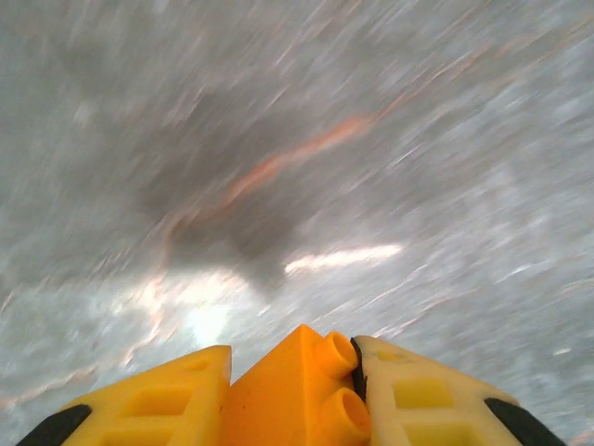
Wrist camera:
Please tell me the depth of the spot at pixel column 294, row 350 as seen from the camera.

Its depth is about 87 mm.

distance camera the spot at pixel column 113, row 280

Around 124 mm.

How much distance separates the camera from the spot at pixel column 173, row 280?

Somewhere near 128 mm.

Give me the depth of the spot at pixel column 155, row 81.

It's 110 mm away.

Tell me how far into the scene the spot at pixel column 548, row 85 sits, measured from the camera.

It's 136 mm away.

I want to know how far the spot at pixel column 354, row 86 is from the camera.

Close to 122 mm.

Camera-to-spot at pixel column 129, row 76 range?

Close to 108 mm.

